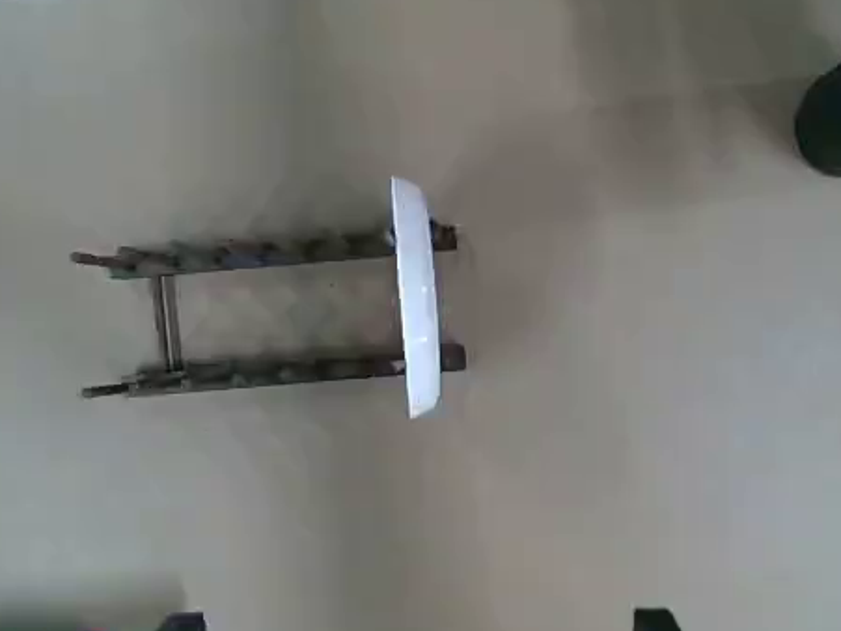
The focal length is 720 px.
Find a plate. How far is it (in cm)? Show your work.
Pixel: (416, 295)
Edge pixels: (408, 182), (427, 411)
Size in pixels = sqrt((427 - 408)**2 + (411 - 182)**2) = 230 px
Actual size ~ 16.3 cm
Depth = focal length * actual size / size in pixels = 720 * 16.3 / 230 = 51.0 cm
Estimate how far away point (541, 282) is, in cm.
65.0
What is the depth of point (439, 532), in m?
0.661
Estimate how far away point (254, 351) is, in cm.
65.6
